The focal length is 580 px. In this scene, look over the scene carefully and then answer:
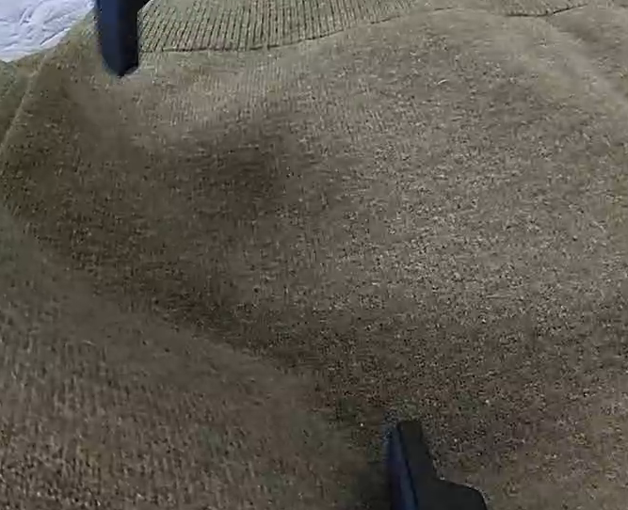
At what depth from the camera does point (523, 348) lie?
0.412 ft

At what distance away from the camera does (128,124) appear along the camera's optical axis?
6.58 inches

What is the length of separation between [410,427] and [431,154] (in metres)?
0.086

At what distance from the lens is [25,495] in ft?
0.221

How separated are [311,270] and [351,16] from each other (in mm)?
124

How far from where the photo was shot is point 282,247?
0.148m

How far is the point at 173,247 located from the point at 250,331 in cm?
3.0

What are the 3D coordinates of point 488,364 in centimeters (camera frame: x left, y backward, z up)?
(-3.9, -12.5, -2.4)

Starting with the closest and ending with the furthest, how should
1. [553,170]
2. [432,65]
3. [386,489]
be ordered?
[386,489] < [553,170] < [432,65]

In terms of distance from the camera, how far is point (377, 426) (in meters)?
0.121

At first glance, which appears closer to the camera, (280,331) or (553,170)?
(280,331)

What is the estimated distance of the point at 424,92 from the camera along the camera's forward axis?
0.182 metres

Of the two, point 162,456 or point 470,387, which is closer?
point 162,456

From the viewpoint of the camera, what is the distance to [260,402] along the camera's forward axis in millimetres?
117

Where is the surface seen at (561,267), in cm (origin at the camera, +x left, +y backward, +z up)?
(-6.2, -13.7, -0.3)

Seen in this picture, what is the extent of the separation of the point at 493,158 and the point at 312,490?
10.8 centimetres

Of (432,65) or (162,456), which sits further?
(432,65)

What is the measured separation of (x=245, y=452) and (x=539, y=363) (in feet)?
0.226

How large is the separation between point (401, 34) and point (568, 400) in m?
0.143

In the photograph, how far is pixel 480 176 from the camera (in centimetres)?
15.9

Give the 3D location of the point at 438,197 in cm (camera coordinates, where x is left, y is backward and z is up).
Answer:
(-3.4, -15.5, 1.6)

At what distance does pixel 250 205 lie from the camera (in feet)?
0.512

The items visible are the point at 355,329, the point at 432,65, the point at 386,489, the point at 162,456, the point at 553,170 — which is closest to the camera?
the point at 162,456
